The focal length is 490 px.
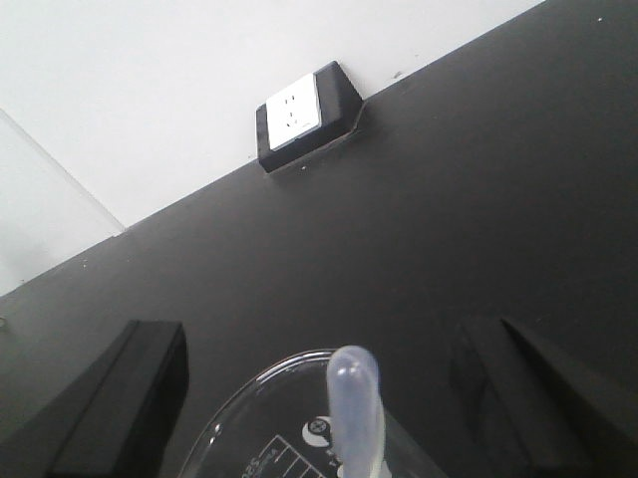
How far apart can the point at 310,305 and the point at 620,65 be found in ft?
0.950

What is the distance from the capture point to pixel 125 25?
2.297ft

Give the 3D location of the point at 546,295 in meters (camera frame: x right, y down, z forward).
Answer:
(0.115, 0.036, 0.249)

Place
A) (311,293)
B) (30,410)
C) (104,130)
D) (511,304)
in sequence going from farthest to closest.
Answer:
(104,130) > (30,410) > (311,293) > (511,304)

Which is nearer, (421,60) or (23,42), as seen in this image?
(421,60)

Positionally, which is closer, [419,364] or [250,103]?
[419,364]

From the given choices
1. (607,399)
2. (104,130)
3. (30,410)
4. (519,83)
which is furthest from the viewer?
(104,130)

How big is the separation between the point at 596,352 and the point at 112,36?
73.2 centimetres

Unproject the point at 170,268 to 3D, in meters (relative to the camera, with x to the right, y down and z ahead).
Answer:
(-0.191, 0.059, 0.641)

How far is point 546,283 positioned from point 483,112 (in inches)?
9.00

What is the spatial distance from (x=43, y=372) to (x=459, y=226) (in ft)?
1.860

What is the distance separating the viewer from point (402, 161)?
1.528 ft

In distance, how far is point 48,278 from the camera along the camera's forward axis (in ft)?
3.569

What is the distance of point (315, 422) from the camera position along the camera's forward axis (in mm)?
178

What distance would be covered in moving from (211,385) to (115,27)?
0.563 m

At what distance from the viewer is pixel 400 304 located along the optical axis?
314 millimetres

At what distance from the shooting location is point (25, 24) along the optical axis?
0.743 metres

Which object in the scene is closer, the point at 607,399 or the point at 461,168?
the point at 607,399

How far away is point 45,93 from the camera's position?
2.675ft

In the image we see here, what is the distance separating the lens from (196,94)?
74.0 centimetres

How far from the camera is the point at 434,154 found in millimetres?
437

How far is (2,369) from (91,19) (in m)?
0.544

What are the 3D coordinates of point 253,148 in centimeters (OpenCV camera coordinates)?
(-10.2, -11.7, 77.5)
